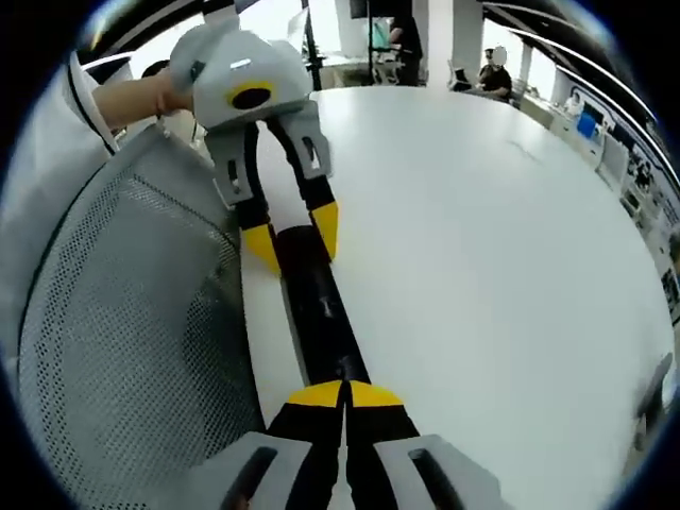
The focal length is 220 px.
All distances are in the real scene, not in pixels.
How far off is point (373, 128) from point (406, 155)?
0.366ft

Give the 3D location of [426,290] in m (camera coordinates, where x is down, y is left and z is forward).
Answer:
(0.015, -0.067, 0.167)

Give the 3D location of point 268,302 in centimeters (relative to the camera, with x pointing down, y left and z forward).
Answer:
(2.4, 5.7, 16.9)

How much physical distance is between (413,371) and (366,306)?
5.9 cm

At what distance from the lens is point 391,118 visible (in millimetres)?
360

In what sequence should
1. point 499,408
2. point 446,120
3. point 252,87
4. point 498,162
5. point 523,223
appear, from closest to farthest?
point 252,87 → point 499,408 → point 523,223 → point 498,162 → point 446,120

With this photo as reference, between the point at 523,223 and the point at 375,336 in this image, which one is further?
the point at 523,223

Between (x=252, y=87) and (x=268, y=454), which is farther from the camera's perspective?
(x=252, y=87)

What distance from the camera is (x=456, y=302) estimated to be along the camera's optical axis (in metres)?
0.16

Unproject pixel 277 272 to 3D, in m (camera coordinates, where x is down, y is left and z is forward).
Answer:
(0.001, 0.052, 0.181)

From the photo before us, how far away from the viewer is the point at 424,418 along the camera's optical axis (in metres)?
0.12

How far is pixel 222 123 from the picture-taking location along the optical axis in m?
0.11

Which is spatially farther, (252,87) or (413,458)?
(252,87)

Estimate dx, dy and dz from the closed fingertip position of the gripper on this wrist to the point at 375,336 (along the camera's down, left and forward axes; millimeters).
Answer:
(-10, -13, 23)

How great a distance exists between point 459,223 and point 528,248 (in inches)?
3.54

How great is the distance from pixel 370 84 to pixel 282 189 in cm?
218.8

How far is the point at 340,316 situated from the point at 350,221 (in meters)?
0.10

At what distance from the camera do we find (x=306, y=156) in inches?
5.84

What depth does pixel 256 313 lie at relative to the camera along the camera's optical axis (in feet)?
0.54

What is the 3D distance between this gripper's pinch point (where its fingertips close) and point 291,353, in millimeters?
50

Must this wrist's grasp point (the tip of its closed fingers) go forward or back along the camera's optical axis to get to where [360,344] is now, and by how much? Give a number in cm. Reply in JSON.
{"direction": "forward", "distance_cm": 2.1}

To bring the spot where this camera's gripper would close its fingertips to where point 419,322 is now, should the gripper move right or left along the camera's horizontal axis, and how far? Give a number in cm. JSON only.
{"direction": "right", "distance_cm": 4.5}

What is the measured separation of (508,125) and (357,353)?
70.6 cm

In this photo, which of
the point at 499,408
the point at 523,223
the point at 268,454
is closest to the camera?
the point at 268,454

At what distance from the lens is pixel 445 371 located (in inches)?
5.22

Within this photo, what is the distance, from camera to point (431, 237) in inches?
7.64

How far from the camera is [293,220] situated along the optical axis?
0.22 meters
